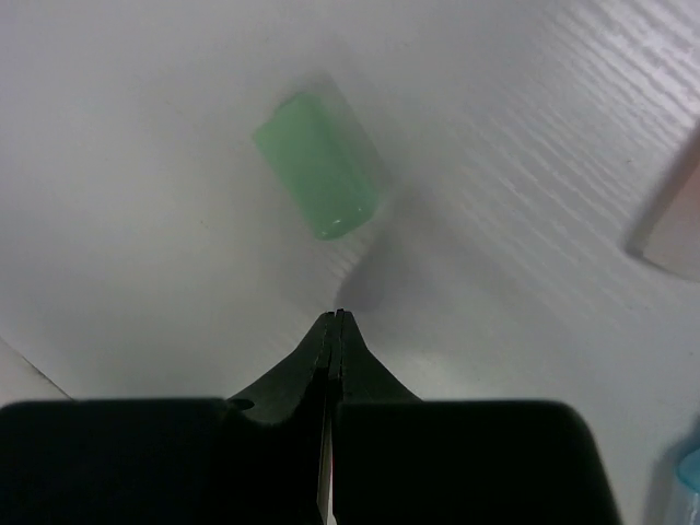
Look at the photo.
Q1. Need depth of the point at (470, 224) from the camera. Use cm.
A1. 13.5 cm

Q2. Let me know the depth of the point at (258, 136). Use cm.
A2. 14.4 cm

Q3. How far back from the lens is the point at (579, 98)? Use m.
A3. 0.116 m

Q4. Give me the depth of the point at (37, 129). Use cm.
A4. 16.8 cm

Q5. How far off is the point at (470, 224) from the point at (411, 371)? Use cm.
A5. 5.8 cm

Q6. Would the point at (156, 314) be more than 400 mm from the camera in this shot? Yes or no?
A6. No

